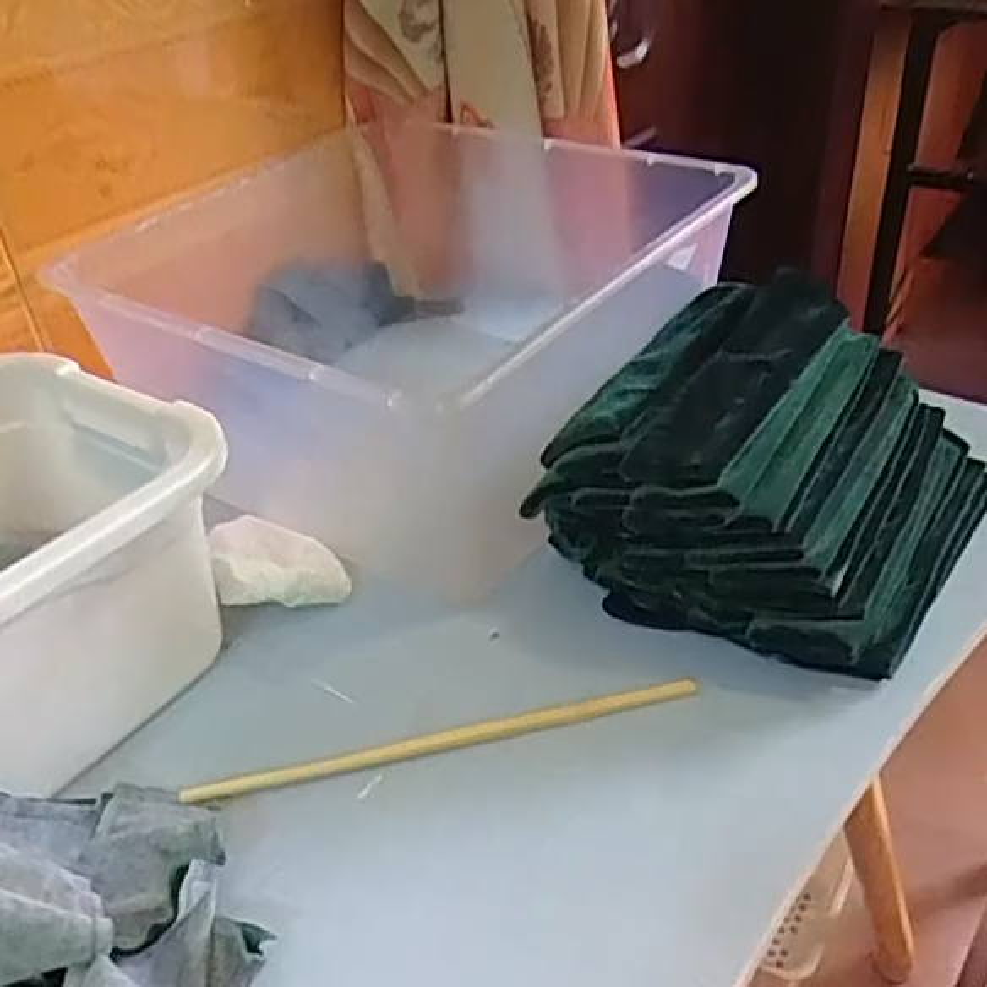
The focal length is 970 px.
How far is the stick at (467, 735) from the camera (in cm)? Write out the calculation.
Opposite edges: (177, 798), (697, 688)
Real size ≈ 23.8 cm
Size in the image = √((697 - 177)² + (798 - 688)²) = 532 px
Distance = focal length · real size / size in the image = 970 · 23.8 / 532 = 43.4 cm
